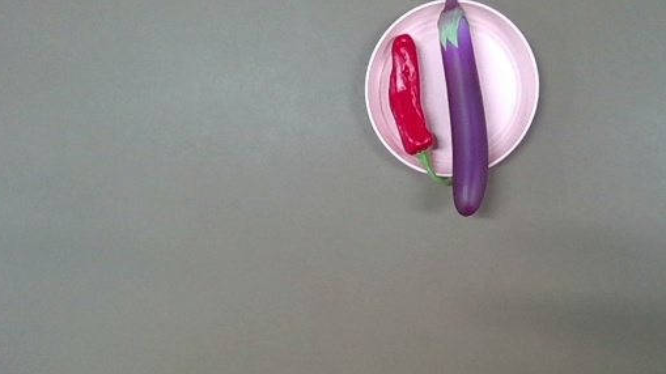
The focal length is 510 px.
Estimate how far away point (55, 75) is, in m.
0.636
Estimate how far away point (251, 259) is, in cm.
65.3
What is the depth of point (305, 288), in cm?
65.4
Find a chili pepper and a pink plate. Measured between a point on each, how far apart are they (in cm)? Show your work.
Chili pepper: pixel (403, 85), depth ≈ 57.3 cm
Pink plate: pixel (505, 62), depth ≈ 58.8 cm
Difference in the image plane ≈ 12.3 cm
Depth difference = 58.8 - 57.3 = 1.5 cm
Total distance = sqrt(difference in the image plane^2 + depth difference^2) = sqrt(12.3^2 + 1.5^2) = 12.4 cm
